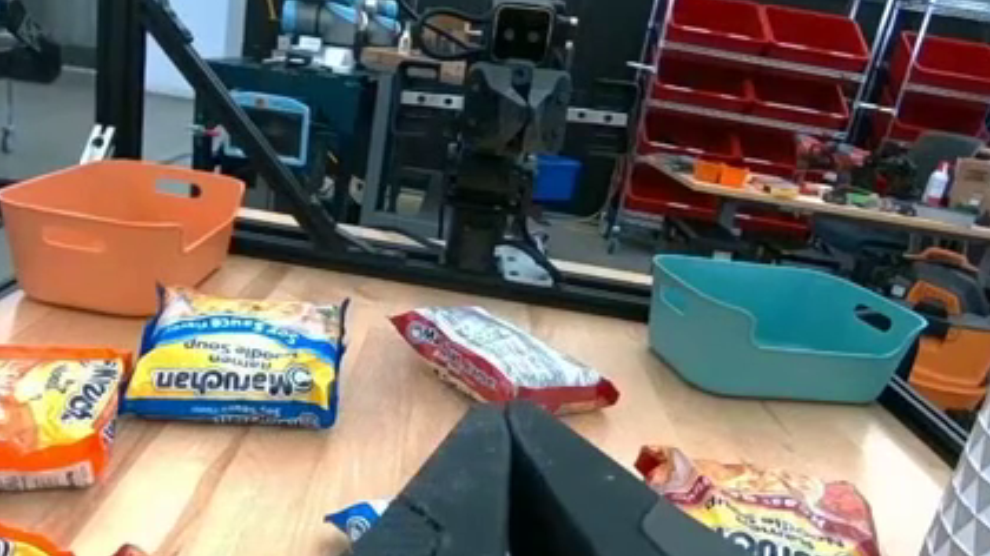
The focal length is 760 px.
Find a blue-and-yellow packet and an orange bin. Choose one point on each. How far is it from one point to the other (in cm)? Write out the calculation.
Blue-and-yellow packet: pixel (239, 366), depth ≈ 45.1 cm
Orange bin: pixel (119, 224), depth ≈ 53.9 cm
Gap across the image ≈ 14.1 cm
Depth gap = 53.9 − 45.1 = 8.8 cm
Straight-line distance = √(gap across the image² + depth gap²) = √(14.1² + 8.8²) = 16.6 cm
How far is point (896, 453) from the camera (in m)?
0.559
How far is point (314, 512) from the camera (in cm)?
38.6
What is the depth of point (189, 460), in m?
0.412
